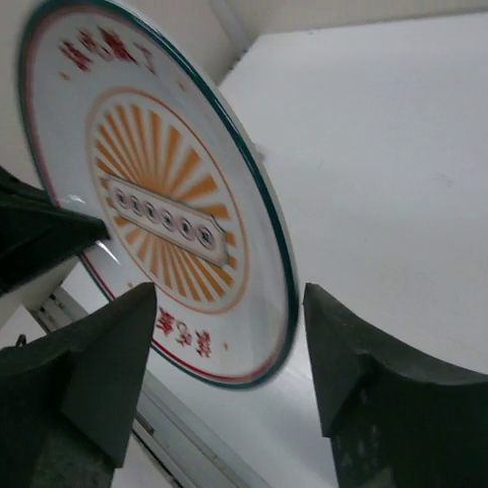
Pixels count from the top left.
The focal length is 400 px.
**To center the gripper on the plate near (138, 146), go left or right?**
Should be left.

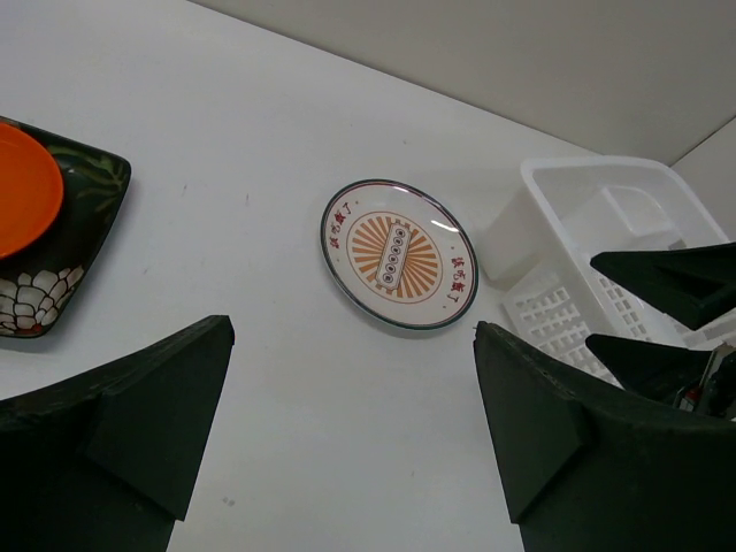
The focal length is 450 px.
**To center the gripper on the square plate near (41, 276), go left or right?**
Should be left.

